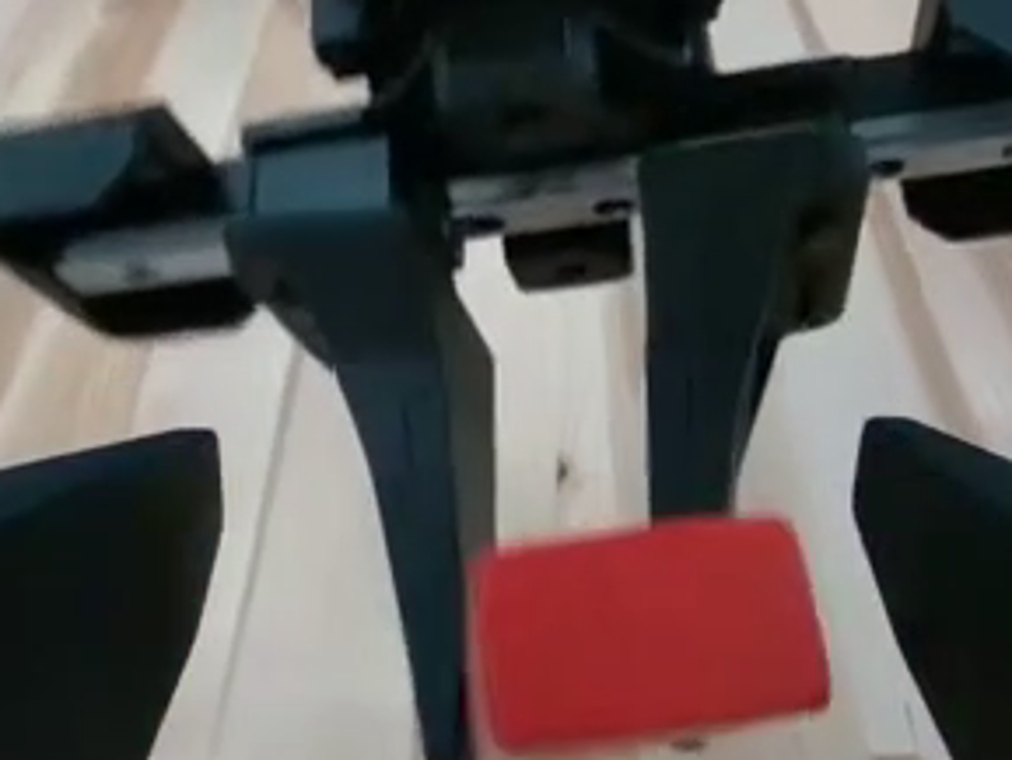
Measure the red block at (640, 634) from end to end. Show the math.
Real size ≈ 2.5 cm
Opposite edges: (477, 662), (812, 605)
Apparent size = √((812 − 477)² + (662 − 605)²) = 340 px
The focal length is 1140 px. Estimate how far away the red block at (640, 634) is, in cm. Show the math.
Distance from the camera = focal length × real size ÷ apparent size = 1140 × 2.5 ÷ 340 = 8.4 cm
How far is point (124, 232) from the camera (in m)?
0.179
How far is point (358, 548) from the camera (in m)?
0.275
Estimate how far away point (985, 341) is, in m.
0.291
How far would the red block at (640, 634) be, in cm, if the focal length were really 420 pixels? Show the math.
Distance from the camera = focal length × real size ÷ apparent size = 420 × 2.5 ÷ 340 = 3.1 cm
